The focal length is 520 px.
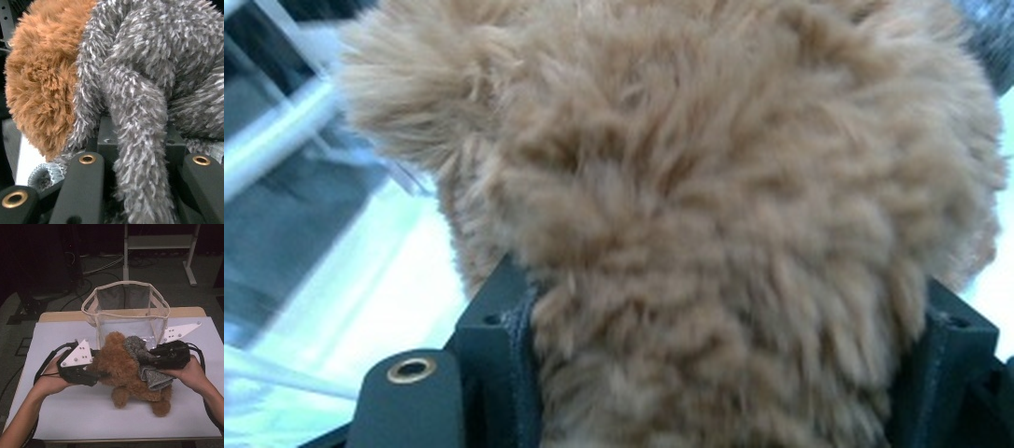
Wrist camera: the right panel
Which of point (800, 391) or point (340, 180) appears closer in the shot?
point (800, 391)

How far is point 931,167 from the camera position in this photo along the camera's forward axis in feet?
0.262

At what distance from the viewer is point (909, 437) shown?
0.076 meters

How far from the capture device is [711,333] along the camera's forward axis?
3.01 inches

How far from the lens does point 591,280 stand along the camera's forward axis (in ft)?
0.269

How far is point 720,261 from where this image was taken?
0.078 metres

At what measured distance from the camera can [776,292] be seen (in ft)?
0.248

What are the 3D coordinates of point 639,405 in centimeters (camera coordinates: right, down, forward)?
(0.3, 2.8, 7.8)

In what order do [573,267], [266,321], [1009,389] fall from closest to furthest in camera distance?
[1009,389], [573,267], [266,321]

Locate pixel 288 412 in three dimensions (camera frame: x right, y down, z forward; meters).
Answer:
(-0.231, 0.133, 0.377)

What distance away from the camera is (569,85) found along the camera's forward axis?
0.089 m

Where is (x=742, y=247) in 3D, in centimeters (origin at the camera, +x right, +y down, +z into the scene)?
(1.9, 0.3, 7.8)

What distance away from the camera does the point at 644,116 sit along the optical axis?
0.084m

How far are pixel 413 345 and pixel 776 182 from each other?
0.357 metres

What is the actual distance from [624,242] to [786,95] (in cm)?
3.7

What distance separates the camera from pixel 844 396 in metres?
0.078

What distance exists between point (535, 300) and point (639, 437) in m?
0.027

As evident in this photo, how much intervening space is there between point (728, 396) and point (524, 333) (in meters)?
0.032

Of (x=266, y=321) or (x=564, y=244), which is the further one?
(x=266, y=321)

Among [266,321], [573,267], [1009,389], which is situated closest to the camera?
[1009,389]
